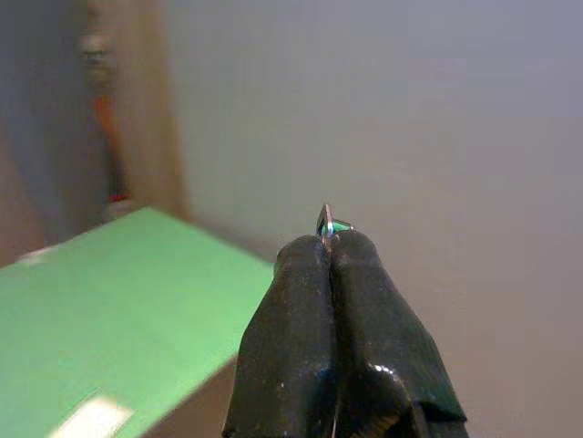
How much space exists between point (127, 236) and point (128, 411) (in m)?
0.43

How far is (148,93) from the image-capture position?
2.754ft

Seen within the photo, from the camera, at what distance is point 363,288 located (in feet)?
0.22

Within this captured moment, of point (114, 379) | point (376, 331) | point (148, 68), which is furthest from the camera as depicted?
point (148, 68)

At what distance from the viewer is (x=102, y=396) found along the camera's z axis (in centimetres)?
41.5

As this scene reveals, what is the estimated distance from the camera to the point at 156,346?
0.47 m

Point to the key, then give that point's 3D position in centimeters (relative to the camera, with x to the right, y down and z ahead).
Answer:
(327, 223), at (0.9, 0.1, 10.4)

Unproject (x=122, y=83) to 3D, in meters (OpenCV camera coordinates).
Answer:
(-0.409, -0.327, 0.875)

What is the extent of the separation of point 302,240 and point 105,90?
3.320 feet

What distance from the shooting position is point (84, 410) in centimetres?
40.2

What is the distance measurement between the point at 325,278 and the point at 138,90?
3.010 feet

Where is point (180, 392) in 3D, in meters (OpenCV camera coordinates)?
(-0.129, 0.194, 0.420)

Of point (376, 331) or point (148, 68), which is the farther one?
point (148, 68)

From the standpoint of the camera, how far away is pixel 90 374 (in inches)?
17.29

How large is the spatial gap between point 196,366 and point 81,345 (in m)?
0.16

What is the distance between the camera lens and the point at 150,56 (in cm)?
79.7

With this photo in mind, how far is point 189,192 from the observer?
0.79 meters

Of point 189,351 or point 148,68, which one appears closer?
point 189,351
